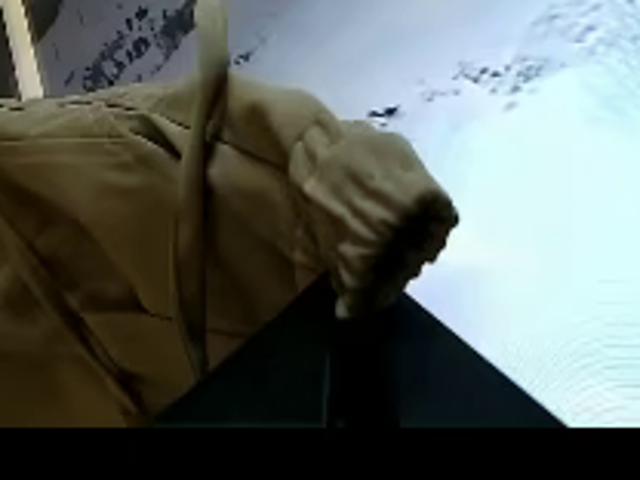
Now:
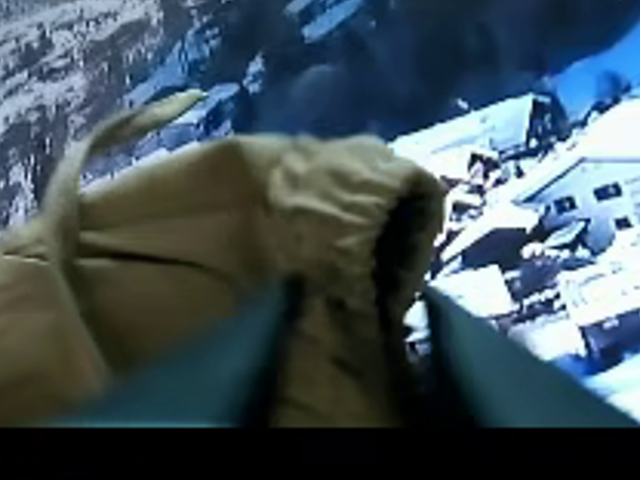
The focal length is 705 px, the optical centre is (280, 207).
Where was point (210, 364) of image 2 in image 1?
on the gripper
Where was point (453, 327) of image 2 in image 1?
on the gripper
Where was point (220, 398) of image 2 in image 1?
on the gripper
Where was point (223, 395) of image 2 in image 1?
on the gripper
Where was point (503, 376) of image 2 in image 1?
on the gripper
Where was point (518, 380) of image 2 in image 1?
on the gripper
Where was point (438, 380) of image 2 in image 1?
on the gripper
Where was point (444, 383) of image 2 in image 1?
on the gripper
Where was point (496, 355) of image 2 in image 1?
on the gripper
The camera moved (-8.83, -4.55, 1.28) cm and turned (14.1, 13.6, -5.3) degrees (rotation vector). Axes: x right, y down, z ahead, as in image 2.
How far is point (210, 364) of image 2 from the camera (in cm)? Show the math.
In image 1: it moves with the camera, so can't triangulate
Estimated depth ≈ 11.6 cm
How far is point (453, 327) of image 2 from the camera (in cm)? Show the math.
In image 1: it moves with the camera, so can't triangulate
Estimated depth ≈ 13.2 cm
